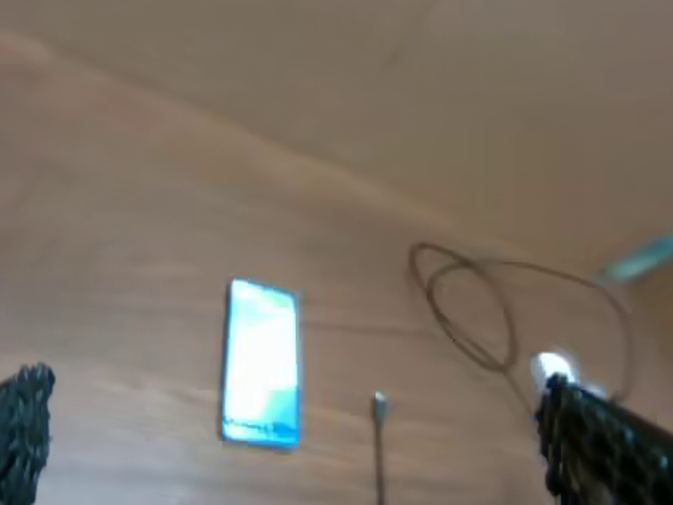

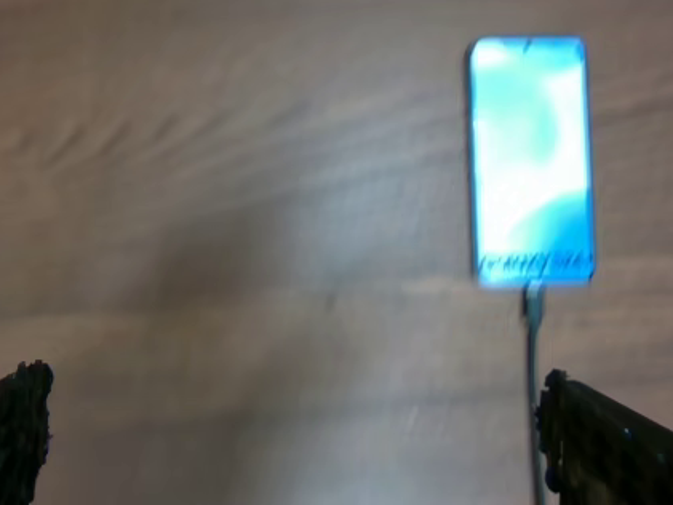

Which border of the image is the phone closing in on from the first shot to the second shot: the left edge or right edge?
right edge
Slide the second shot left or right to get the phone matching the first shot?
left
